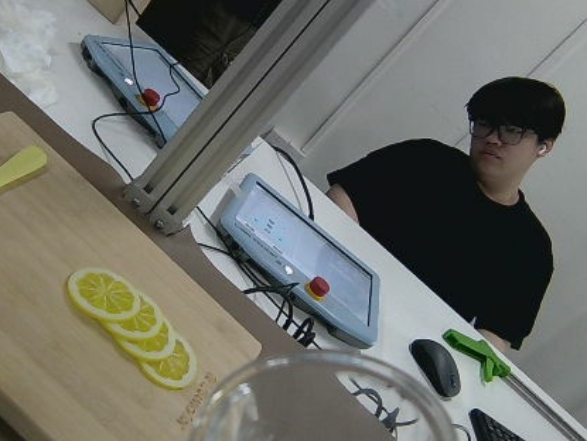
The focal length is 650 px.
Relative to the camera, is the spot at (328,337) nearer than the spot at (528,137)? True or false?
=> True
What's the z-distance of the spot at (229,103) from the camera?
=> 0.596 meters
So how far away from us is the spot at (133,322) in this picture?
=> 0.505 meters
